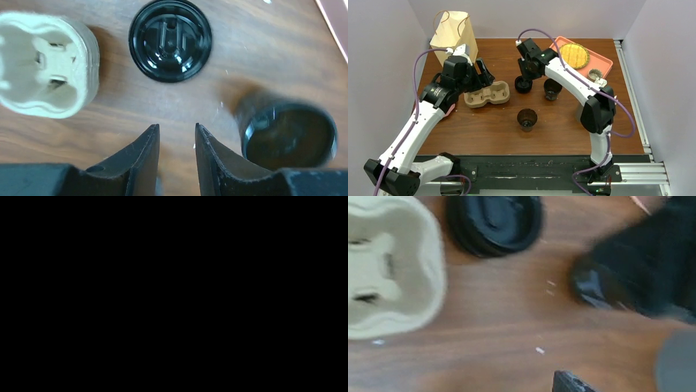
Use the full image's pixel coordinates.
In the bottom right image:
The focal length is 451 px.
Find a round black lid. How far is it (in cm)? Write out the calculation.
Location: (494, 224)
Endpoints: (444, 220), (540, 196)
Size in pixels = sqrt((540 - 444)^2 + (220 - 196)^2) = 99 px
Actual size: about 9.4 cm
Depth = focal length * actual size / size in pixels = 451 * 9.4 / 99 = 42.8 cm
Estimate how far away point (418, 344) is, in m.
0.414
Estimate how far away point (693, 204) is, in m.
0.222
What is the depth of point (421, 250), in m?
0.345
